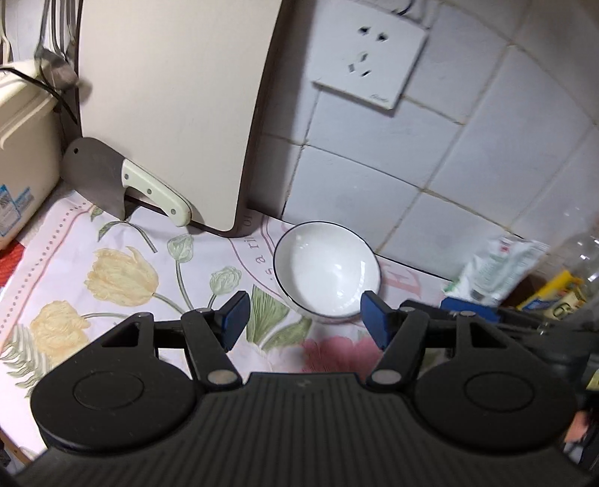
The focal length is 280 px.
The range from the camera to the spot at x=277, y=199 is 15 in.
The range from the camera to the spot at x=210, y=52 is 8 in.
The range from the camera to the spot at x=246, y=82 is 9 in.
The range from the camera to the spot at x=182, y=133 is 10 in.
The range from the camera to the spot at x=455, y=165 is 11 in.
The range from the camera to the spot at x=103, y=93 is 10 in.
